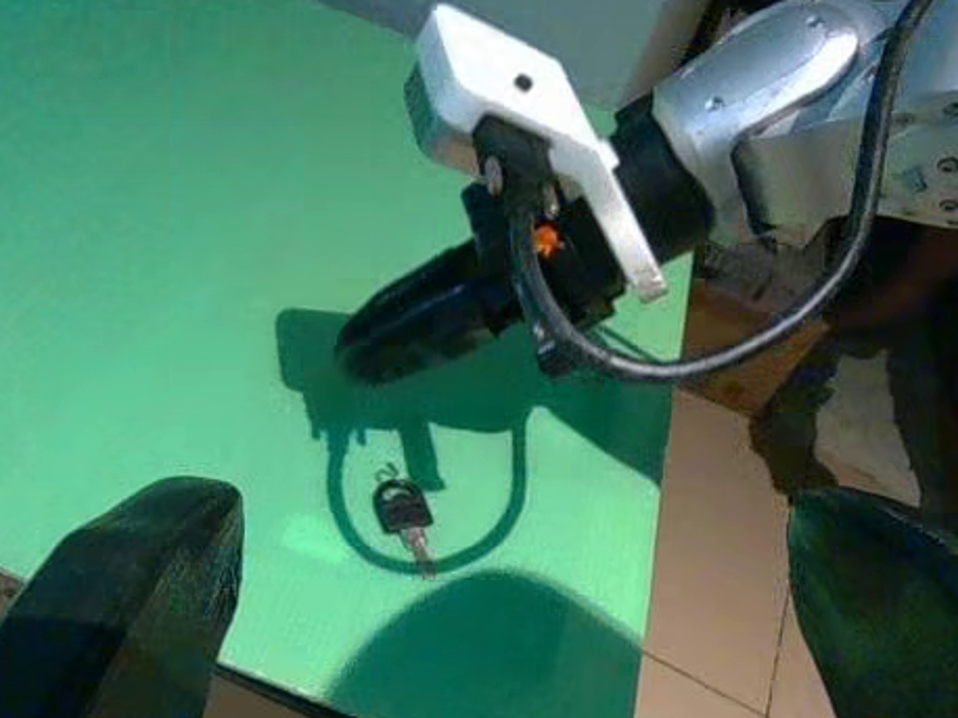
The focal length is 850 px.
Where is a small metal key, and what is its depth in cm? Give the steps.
Position in the image: (398, 499)
Edge pixels: (390, 480), (429, 577)
Apparent size = sqrt((429 - 390)^2 + (577 - 480)^2) = 105 px
Actual size ≈ 4.2 cm
Depth = focal length * actual size / apparent size = 850 * 4.2 / 105 = 34.0 cm
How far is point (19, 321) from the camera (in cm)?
33.4
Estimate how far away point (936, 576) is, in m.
0.077
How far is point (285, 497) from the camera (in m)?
0.322
